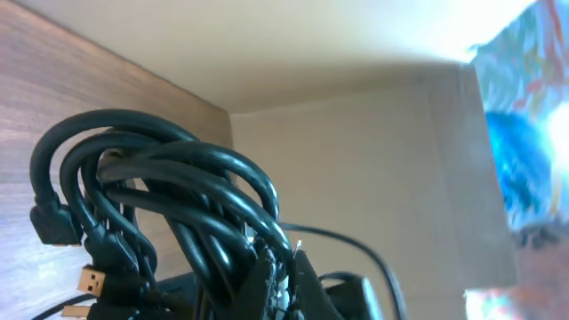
<question>What's the depth of the spot at pixel (444, 88) in this frame?</question>
<answer>851 mm.</answer>
<question>Looking at this photo, what's the depth of the spot at pixel (412, 149)?</question>
<answer>866 mm.</answer>
<question>Is it more than 160 mm from the camera to the spot at pixel (32, 56)?</question>
<answer>Yes.</answer>
